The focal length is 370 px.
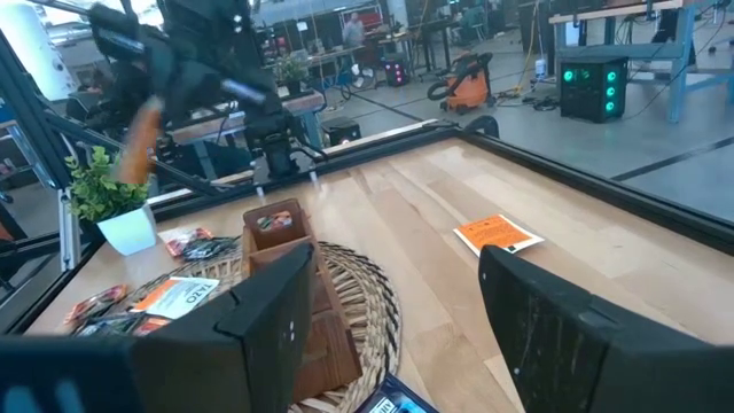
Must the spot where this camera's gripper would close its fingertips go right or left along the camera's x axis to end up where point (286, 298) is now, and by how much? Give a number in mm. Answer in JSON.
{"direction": "left", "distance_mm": 27}

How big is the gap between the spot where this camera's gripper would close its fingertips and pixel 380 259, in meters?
0.33

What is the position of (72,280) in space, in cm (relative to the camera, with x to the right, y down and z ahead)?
(-44.1, 11.1, 55.6)

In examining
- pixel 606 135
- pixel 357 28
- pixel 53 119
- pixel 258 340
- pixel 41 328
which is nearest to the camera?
pixel 258 340

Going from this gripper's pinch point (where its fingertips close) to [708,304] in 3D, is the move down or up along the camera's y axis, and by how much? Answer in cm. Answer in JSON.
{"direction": "down", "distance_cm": 5.5}

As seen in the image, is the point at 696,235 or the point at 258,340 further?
the point at 696,235

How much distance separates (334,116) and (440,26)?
1540mm

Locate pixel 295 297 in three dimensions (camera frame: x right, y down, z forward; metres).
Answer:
(-0.016, 0.020, 0.083)

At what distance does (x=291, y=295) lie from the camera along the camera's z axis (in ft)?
0.26

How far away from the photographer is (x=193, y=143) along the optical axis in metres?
1.93

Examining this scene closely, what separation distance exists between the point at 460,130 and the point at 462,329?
530 millimetres

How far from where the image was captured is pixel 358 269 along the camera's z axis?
0.42 meters

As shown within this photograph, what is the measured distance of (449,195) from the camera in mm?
541

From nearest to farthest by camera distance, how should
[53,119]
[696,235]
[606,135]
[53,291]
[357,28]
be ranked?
[696,235] → [53,291] → [53,119] → [606,135] → [357,28]

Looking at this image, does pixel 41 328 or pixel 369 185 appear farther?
pixel 369 185

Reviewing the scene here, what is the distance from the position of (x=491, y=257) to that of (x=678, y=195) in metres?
2.34

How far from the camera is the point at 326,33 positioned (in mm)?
3644

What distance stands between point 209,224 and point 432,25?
12.673 ft

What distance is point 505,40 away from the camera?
4.02 meters

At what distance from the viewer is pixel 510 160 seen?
0.60 metres

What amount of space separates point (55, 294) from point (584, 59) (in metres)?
3.54

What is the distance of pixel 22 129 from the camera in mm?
587

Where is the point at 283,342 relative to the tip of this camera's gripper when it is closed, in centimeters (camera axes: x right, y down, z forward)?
(-2.8, 1.0, -3.2)

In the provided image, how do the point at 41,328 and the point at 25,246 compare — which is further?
the point at 25,246

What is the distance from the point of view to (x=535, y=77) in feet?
12.27

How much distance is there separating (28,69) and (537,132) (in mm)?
3188

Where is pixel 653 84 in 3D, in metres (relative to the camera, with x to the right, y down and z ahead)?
(2.356, -1.005, 3.048)
